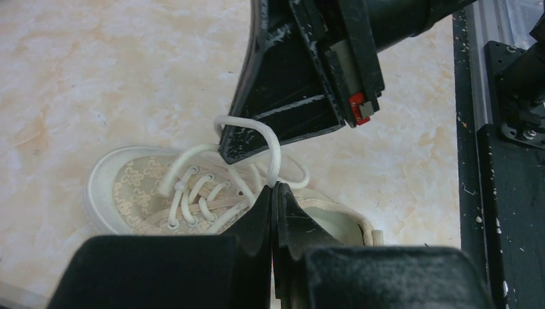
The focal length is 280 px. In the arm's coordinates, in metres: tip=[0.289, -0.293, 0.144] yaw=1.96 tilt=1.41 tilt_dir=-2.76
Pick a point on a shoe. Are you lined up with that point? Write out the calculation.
Shoe: pixel (159, 192)
Spot straight below the gripper: (265, 246)
Gap right in the image ≈ -0.090 m
Gap up in the image ≈ 0.030 m
Image right, in the arm's axes = (cos(yaw), sin(yaw)) = (cos(1.96), sin(1.96)) = (-0.379, 0.925)
Image up, in the arm's axes = (-sin(yaw), cos(yaw)) = (-0.925, -0.379)
Move = gap right · image right + gap up · image up = -0.090 · (-0.379, 0.925) + 0.030 · (-0.925, -0.379) = (0.006, -0.095) m
New position = tip + move = (0.289, -0.293) + (0.006, -0.095) = (0.295, -0.388) m
Distance to move = √(0.006² + (-0.095)²) = 0.095 m
Lined up (within 0.02 m)? 0.095 ≥ 0.02, so no
